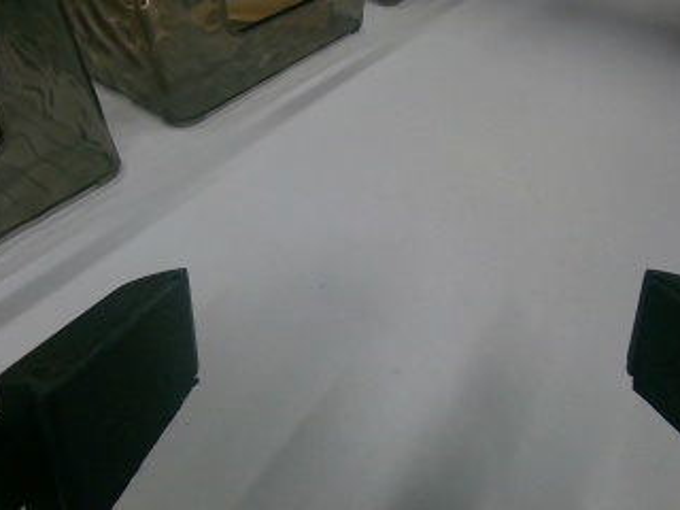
3D distance between the surface at (462,35) and the surface at (370,90):
10 centimeters.
depth at the surface at (41,409):
5 centimeters.
depth to the surface at (574,409):
14 centimeters.
depth at the surface at (370,90):
25 centimeters.
the surface at (462,35) depth:
30 centimeters.
nearer to lens (the surface at (128,268) / the surface at (655,215)):
The surface at (128,268).
the surface at (5,79) camera range:
14 centimeters.
